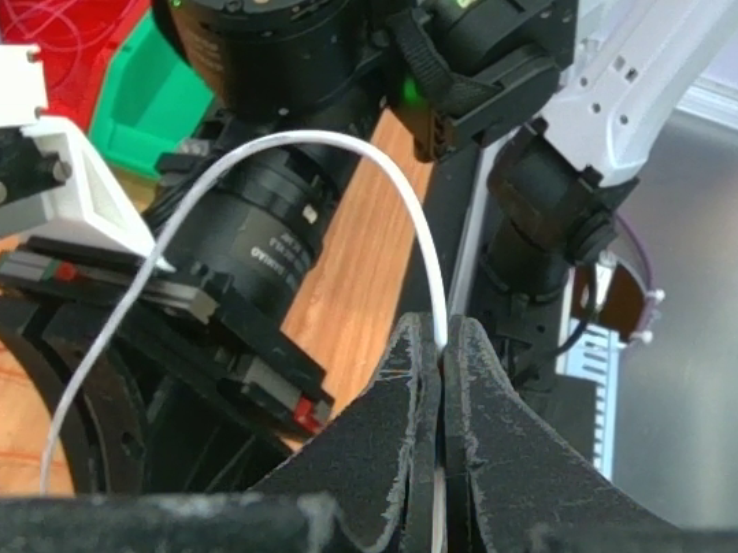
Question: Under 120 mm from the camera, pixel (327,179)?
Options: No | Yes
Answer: No

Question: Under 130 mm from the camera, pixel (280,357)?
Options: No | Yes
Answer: No

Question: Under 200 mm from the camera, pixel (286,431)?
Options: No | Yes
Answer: No

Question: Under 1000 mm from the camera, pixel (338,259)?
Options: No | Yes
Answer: Yes

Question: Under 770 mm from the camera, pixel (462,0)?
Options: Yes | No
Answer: Yes

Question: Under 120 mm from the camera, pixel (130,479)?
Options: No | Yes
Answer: No

